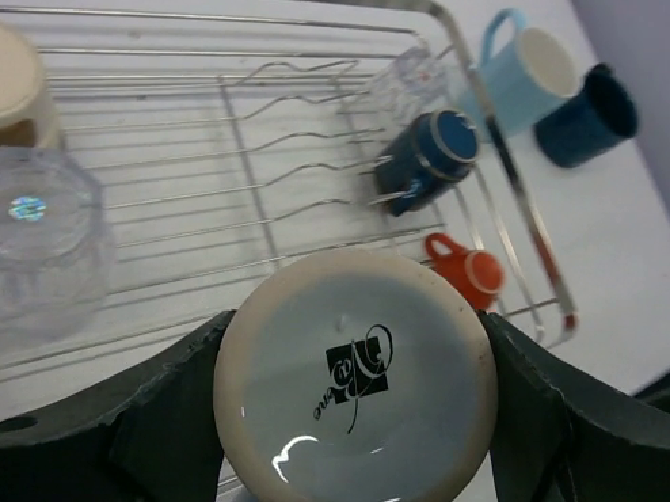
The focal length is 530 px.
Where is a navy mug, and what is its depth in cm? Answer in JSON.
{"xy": [581, 136], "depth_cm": 59.8}
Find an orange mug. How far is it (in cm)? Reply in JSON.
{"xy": [475, 272], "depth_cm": 41.7}
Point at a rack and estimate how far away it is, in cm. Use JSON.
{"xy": [231, 136], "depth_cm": 44.3}
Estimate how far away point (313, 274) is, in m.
0.130
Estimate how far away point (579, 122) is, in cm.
59.0
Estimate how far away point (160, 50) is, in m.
0.436
